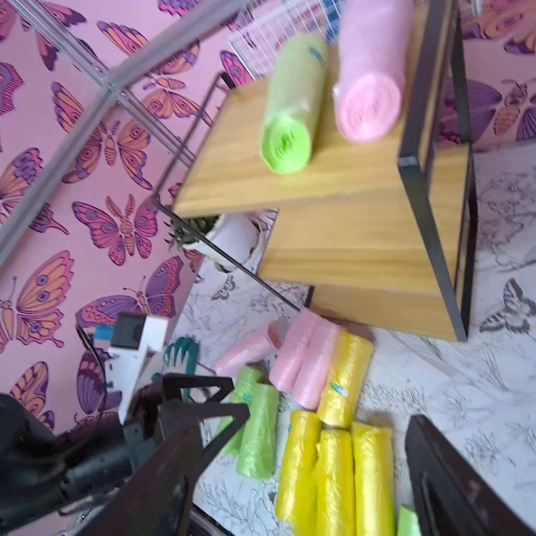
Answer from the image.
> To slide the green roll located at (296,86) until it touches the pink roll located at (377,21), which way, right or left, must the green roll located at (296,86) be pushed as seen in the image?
right
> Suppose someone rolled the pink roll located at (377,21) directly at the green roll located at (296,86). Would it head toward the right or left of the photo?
left
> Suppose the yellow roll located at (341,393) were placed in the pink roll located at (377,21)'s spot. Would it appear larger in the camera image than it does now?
yes
